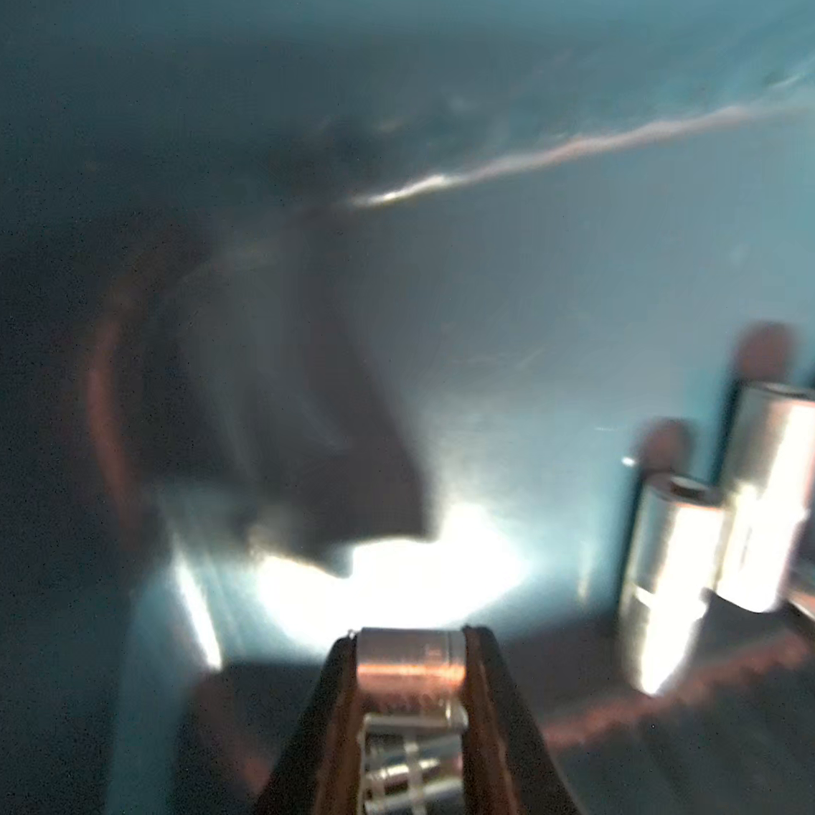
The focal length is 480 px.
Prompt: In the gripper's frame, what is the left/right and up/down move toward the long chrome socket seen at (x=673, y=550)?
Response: 2.3 in right / 0.3 in up

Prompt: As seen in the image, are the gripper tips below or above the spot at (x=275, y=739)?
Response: above

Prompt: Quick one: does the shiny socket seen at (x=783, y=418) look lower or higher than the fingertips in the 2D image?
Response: higher

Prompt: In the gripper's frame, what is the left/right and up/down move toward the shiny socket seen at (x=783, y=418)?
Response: 3.1 in right / 1.4 in up

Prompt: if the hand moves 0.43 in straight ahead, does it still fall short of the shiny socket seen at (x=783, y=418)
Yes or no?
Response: yes

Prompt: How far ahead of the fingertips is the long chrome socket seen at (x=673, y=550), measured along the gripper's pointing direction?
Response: about 0.7 in

